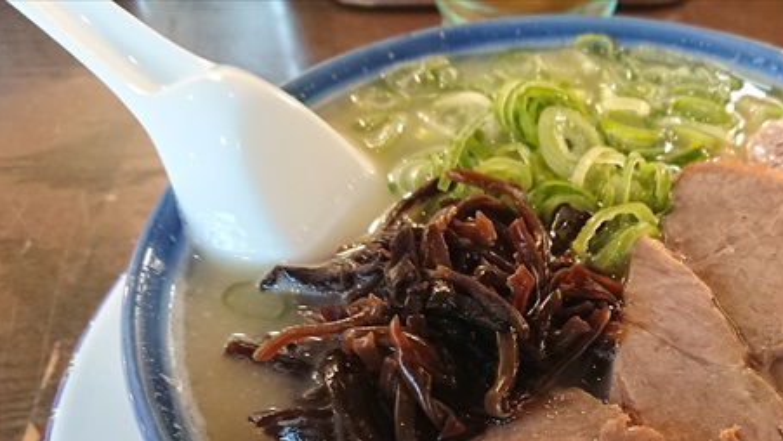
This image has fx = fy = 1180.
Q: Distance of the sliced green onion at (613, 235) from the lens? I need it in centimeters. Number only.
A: 29.5
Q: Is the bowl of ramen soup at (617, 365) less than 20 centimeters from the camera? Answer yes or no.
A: No.
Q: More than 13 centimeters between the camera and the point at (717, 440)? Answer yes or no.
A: Yes.
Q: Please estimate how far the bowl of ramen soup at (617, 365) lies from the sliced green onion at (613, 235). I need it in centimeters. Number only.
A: 4.2
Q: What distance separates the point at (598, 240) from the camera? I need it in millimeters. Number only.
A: 296
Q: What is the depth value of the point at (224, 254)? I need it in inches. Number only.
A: 11.8
